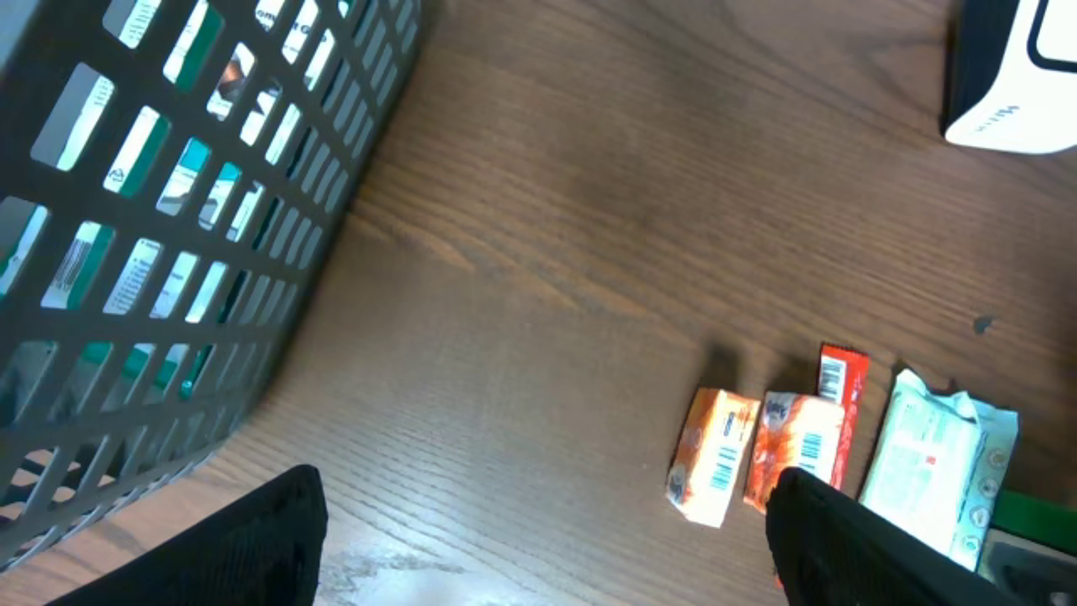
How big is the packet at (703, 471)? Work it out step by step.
Physical size ≈ 7.3 cm
Edges: (689, 518), (728, 393)
Apparent size = √((728 - 689)² + (518 - 393)²) = 131 px
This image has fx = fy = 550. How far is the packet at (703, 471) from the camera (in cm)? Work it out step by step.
Distance from the camera = focal length × physical size / apparent size = 550 × 7.3 / 131 = 30.6 cm
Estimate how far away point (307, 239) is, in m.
0.30
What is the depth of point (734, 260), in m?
0.37
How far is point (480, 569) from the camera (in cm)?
34.7
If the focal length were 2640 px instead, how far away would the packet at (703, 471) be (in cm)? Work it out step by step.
Distance from the camera = focal length × physical size / apparent size = 2640 × 7.3 / 131 = 147.1 cm
